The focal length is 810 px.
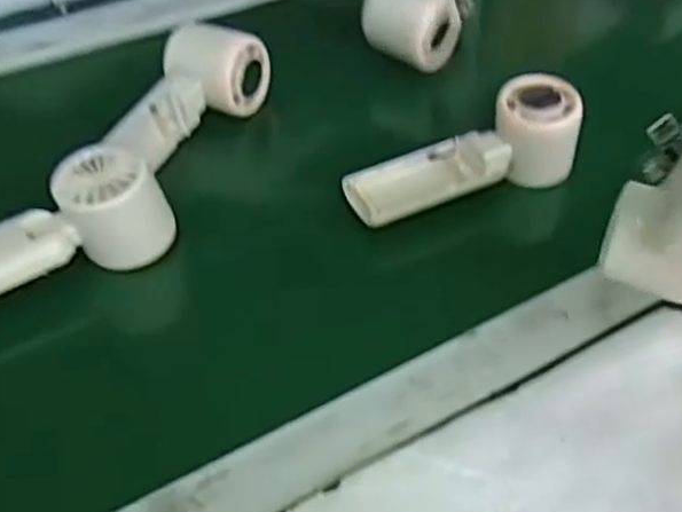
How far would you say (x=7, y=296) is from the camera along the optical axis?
48.8 cm

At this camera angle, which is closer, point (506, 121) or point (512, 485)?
point (512, 485)

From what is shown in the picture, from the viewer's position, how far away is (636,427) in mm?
390

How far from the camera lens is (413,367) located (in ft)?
1.472

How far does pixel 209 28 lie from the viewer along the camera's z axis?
1.943 feet

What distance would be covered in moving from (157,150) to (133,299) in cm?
10.5

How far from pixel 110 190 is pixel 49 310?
0.091 metres

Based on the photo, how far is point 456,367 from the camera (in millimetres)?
445

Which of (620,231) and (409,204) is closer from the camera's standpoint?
(620,231)

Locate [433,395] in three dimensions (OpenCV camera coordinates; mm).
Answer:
(50, 76, 432)

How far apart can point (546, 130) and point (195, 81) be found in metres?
0.243

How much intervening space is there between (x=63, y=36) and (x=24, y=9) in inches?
2.11

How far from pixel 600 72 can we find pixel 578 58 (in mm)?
30

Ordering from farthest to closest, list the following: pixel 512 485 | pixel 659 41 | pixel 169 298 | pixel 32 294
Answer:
pixel 659 41 > pixel 169 298 > pixel 32 294 > pixel 512 485

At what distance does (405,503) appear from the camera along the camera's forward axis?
37.9 centimetres

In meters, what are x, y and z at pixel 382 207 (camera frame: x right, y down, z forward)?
(0.027, -0.030, 0.512)

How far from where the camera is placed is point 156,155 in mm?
576

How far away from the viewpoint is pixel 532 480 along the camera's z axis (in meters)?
0.379

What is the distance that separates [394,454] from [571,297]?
15.5cm

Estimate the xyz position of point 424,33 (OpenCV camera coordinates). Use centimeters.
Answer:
(6.3, -16.4, 60.6)

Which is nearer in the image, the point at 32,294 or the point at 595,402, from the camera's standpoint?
the point at 595,402

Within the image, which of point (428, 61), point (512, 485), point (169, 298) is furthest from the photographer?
point (428, 61)

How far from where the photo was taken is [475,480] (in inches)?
15.04
